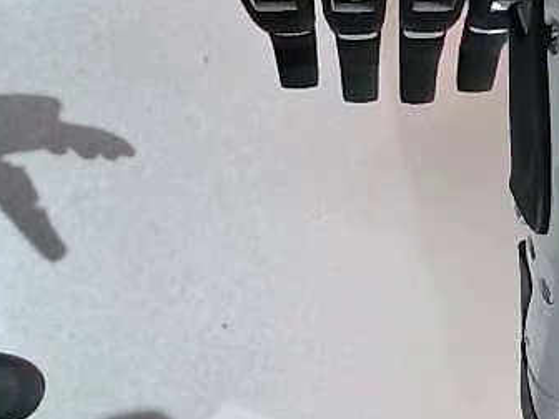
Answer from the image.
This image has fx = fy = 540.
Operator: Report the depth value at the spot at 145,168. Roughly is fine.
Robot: About 25 inches.
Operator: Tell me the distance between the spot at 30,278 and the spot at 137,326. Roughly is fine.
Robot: About 4 inches.
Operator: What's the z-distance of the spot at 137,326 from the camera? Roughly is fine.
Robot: About 24 inches.
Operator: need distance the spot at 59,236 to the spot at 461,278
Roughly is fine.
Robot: About 25 inches.
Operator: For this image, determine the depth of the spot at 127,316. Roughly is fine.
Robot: About 24 inches.
